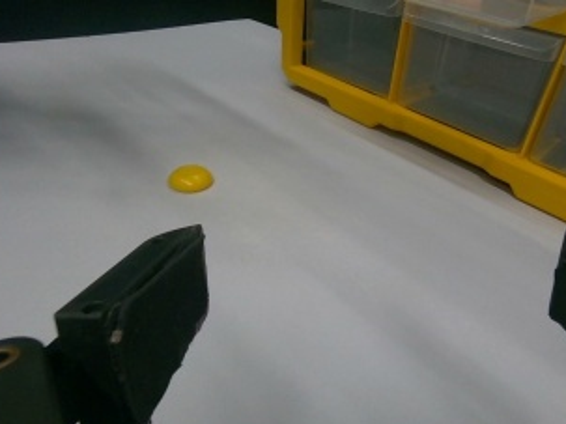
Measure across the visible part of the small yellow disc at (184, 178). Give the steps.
Actual size ≈ 2.8 cm
Opposite edges: (169, 178), (212, 178)
Size in pixels = 212 − 169 = 43 px
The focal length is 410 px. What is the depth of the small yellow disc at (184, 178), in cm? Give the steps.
Depth = focal length × actual size / size in pixels = 410 × 2.8 / 43 = 26.7 cm
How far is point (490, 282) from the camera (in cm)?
22.3
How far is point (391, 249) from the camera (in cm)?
23.7
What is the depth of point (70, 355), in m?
0.062
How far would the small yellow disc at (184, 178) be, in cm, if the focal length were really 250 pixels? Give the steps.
Depth = focal length × actual size / size in pixels = 250 × 2.8 / 43 = 16.3 cm
